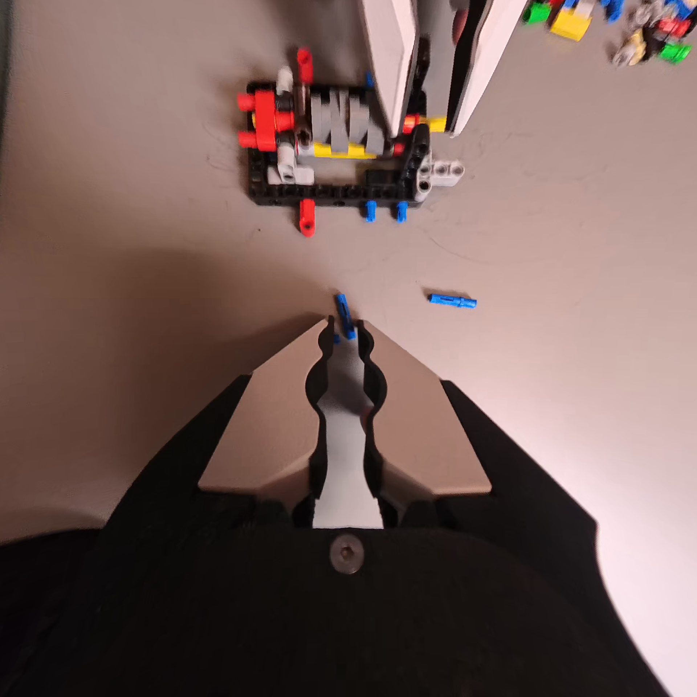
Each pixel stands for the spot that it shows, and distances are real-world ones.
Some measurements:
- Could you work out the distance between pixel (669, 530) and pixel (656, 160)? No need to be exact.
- 20 centimetres
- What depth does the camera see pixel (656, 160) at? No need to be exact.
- 16 centimetres
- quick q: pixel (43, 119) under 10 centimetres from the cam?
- no
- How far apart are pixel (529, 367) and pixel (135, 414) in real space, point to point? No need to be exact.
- 21 centimetres
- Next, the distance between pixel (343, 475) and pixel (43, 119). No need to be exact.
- 24 centimetres
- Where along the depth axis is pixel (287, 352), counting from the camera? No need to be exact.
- 11 centimetres
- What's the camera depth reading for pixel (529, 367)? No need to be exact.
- 16 centimetres
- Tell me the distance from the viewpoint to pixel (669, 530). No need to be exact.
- 16 centimetres
